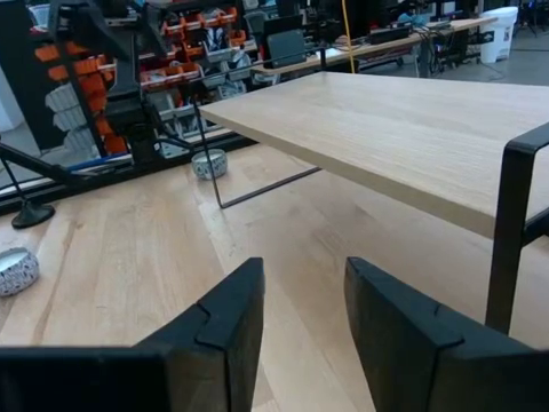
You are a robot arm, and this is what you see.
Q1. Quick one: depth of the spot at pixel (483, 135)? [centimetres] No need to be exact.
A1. Depth: 23 centimetres.

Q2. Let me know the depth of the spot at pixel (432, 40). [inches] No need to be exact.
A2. 125 inches or so.

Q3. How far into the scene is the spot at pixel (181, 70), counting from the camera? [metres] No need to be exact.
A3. It's about 2.35 metres away.

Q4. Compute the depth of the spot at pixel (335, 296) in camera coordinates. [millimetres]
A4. Its depth is about 336 millimetres.

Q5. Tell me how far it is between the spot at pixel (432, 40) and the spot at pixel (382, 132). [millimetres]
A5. They're about 3446 millimetres apart.

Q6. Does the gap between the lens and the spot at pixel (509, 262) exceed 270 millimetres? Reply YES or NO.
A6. NO

